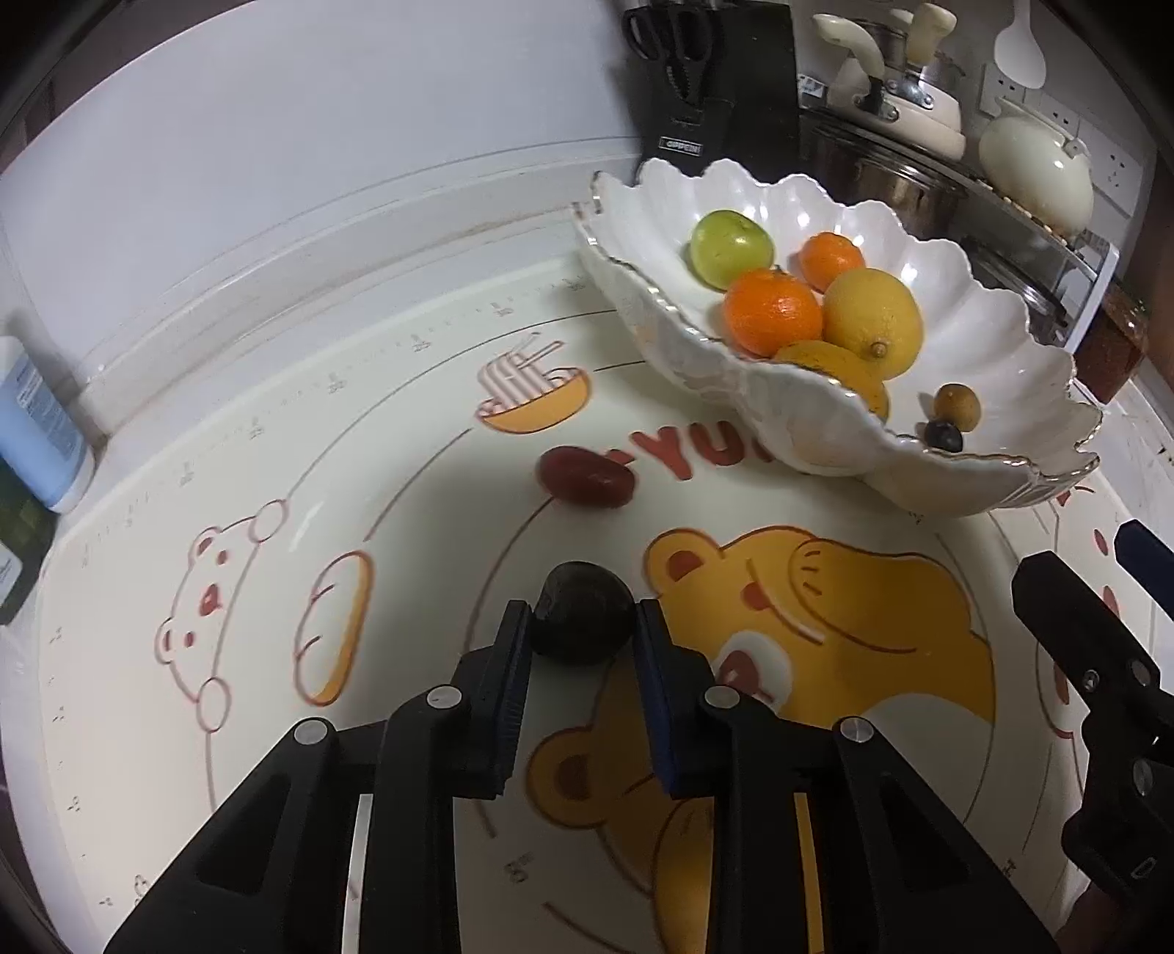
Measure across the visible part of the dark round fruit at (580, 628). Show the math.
True size ≈ 2.8 cm
Edges: (566, 664), (604, 569)
Size in the image = √((604 − 566)² + (664 − 569)²) = 102 px
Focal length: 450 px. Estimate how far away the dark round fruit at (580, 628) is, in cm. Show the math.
Distance = focal length × true size ÷ size in the image = 450 × 2.8 ÷ 102 = 12.4 cm
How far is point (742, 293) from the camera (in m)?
0.176
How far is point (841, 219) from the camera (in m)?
0.240
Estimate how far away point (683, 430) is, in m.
0.180
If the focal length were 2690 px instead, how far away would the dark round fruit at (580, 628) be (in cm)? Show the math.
Distance = focal length × true size ÷ size in the image = 2690 × 2.8 ÷ 102 = 73.8 cm
